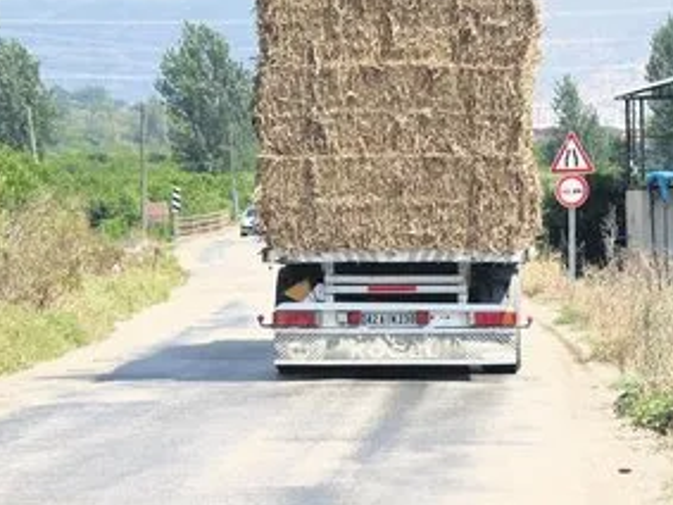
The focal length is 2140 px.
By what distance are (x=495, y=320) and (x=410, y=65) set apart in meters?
2.81

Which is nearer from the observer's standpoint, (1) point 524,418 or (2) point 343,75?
(1) point 524,418

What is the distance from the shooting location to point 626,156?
51.2 m

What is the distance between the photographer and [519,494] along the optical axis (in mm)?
13590

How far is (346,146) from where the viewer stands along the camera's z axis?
73.5ft

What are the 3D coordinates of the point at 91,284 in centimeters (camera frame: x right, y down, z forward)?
(-463, 61, 4119)

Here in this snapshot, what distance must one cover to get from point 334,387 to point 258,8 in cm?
401

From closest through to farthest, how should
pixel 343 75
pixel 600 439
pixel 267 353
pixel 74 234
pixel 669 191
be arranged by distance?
pixel 600 439, pixel 343 75, pixel 267 353, pixel 74 234, pixel 669 191

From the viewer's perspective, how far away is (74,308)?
110 feet

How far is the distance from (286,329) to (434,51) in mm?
3283

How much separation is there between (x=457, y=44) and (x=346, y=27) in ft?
3.84

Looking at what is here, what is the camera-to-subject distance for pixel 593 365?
25.2 meters

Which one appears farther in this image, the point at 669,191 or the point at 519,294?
the point at 669,191

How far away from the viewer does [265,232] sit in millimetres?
22402

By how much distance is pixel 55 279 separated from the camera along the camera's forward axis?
33.7m

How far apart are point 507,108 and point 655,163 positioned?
33946 mm

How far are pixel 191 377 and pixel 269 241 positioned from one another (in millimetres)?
2213

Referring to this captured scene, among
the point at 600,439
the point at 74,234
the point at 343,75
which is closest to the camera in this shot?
the point at 600,439

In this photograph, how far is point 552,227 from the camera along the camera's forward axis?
2290 inches

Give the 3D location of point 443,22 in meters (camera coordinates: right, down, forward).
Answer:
(1.11, -2.39, 22.23)

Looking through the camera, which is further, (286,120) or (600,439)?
(286,120)

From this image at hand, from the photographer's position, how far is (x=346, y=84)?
877 inches

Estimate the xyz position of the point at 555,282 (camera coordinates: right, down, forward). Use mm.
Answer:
(4233, 578, 41335)
